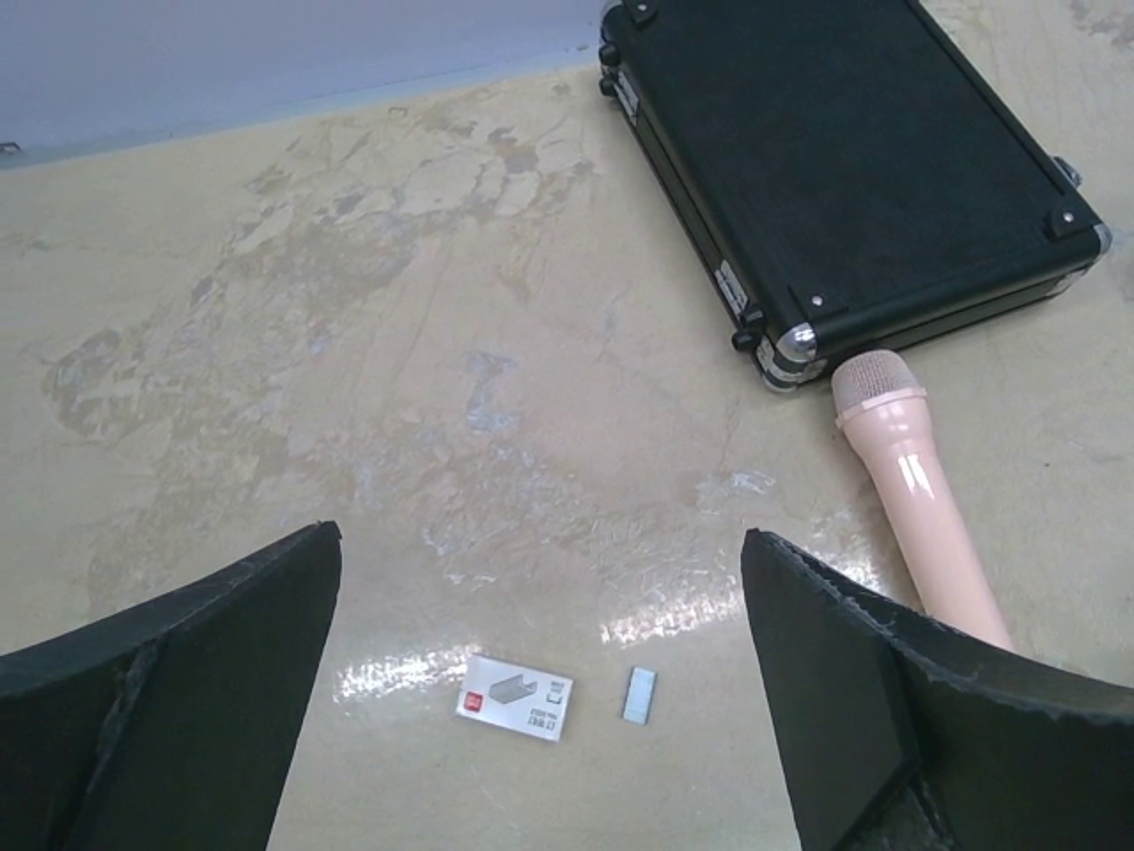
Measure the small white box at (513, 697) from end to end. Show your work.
Actual span: about 5.3 cm
Edges: (462, 685), (565, 710)
Span in the image = sqrt((565 - 462)^2 + (710 - 685)^2) = 106 px
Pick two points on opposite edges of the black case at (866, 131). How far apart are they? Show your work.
Actual span: about 20.7 cm
Edges: (686, 225), (977, 74)
Span in the image = sqrt((977 - 686)^2 + (225 - 74)^2) = 328 px
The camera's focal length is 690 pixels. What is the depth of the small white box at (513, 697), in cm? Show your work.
Distance = focal length * actual span / span in the image = 690 * 5.3 / 106 = 34.5 cm
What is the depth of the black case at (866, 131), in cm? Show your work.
Distance = focal length * actual span / span in the image = 690 * 20.7 / 328 = 43.5 cm
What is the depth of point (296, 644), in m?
0.12
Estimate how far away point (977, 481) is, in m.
0.39
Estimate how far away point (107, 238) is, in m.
0.48
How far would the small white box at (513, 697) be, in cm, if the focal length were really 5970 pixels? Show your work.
Distance = focal length * actual span / span in the image = 5970 * 5.3 / 106 = 298.5 cm
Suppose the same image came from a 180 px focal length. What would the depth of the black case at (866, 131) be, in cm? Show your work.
Distance = focal length * actual span / span in the image = 180 * 20.7 / 328 = 11.4 cm
